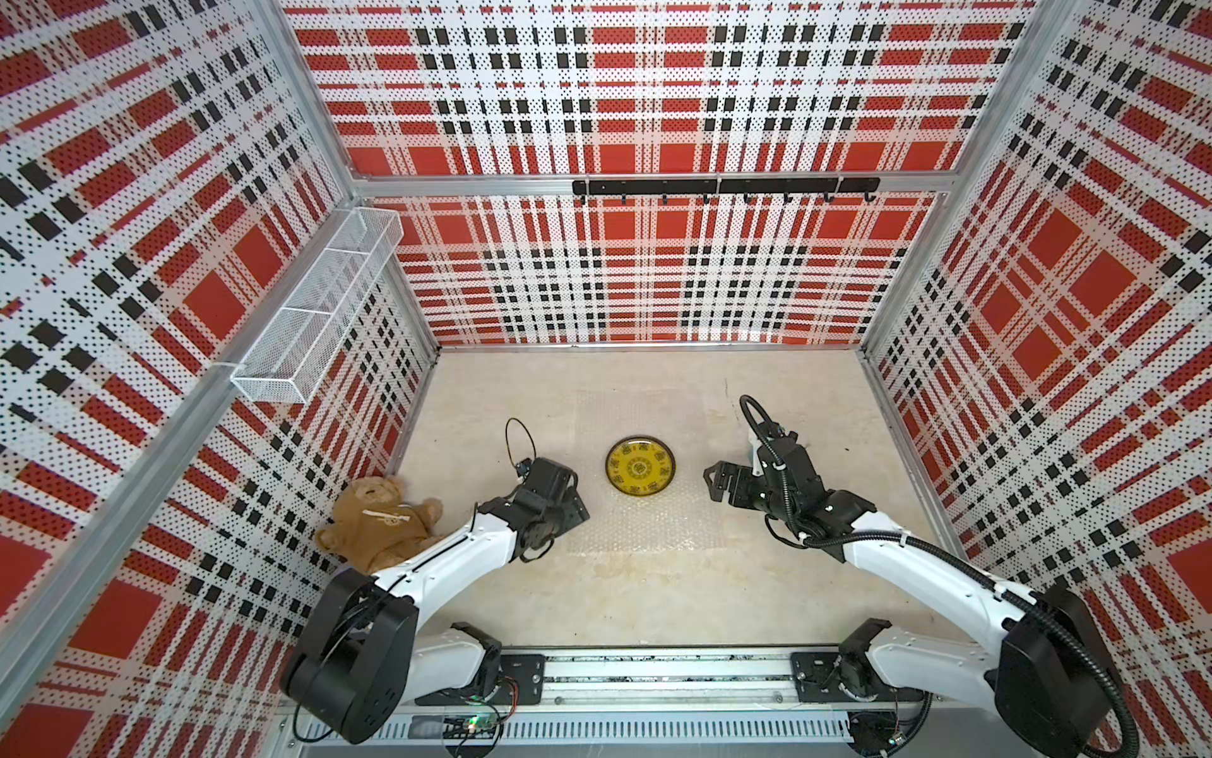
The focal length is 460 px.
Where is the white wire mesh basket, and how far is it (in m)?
(280, 366), 0.691 m
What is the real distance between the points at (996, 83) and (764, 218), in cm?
42.9
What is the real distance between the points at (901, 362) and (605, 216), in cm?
80.2
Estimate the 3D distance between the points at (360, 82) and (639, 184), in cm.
50.5
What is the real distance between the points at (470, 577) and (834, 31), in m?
0.965
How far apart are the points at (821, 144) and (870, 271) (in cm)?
36.2
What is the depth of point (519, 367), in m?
1.220
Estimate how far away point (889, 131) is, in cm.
86.0
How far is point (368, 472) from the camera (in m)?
0.992
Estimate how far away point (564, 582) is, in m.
0.856
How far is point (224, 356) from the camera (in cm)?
63.2
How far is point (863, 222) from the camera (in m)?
1.006
